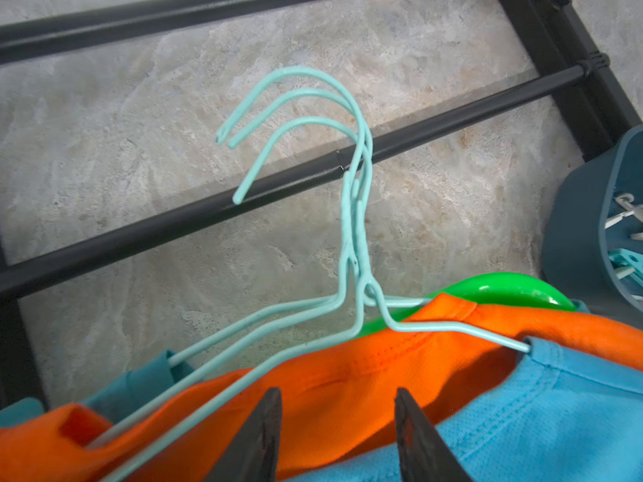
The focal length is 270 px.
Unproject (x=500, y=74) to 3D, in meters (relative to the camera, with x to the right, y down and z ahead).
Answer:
(0.203, -0.176, 0.295)

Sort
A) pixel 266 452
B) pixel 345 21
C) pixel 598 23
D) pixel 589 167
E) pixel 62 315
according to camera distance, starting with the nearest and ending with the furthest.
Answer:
pixel 266 452, pixel 62 315, pixel 589 167, pixel 345 21, pixel 598 23

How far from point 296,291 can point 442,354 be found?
0.127 m

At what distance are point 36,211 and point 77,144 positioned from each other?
5.5cm

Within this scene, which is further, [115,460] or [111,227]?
[111,227]

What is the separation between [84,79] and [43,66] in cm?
3.0

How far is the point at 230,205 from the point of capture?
0.199 metres

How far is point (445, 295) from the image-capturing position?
0.404 feet

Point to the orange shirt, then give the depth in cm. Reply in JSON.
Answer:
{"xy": [375, 358], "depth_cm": 11.4}

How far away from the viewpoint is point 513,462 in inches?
4.08

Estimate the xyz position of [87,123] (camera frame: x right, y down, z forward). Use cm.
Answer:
(-18.5, -8.7, 22.8)

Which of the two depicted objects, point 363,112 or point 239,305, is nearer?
point 239,305

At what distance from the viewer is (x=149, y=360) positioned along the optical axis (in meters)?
0.200

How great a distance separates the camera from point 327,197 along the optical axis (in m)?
0.240

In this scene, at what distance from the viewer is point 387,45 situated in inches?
11.12

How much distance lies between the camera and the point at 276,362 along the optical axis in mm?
106

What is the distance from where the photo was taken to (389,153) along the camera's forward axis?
0.230 m
